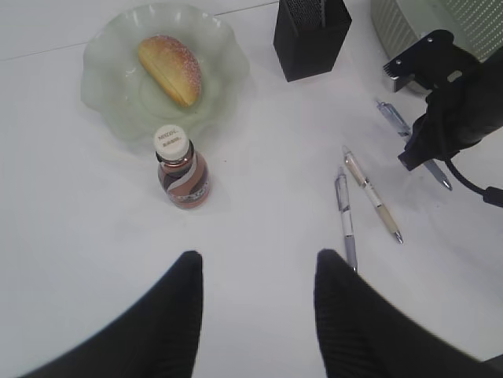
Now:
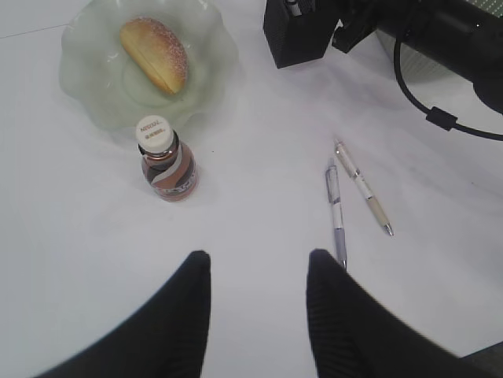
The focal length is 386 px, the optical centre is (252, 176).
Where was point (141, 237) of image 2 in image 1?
[156, 243]
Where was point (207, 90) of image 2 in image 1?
[220, 102]
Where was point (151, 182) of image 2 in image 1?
[166, 189]
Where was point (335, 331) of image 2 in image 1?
on the gripper
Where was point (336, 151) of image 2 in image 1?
[345, 160]
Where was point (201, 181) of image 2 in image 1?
[214, 189]
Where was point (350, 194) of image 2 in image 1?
[359, 202]
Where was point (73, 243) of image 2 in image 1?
[91, 249]
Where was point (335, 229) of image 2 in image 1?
[345, 237]
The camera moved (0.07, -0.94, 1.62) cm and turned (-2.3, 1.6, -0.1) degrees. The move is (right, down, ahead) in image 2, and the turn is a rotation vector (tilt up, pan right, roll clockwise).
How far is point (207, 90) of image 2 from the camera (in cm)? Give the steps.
Same point in image 1: (220, 102)
Lens distortion: small
With the camera's turn undone = (220, 102) rotated by (2.3, -1.6, 0.1) degrees = (209, 86)
Parallax in y = 86 − 90 = -4 px, too small to triangulate
Depth ≈ 52.3 cm
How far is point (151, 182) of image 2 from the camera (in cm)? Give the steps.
Same point in image 1: (166, 189)
Lens distortion: small
With the camera's turn undone = (166, 189) rotated by (2.3, -1.6, 0.1) degrees = (155, 173)
Parallax in y = 173 − 182 = -9 px, too small to triangulate
Depth ≈ 41.7 cm
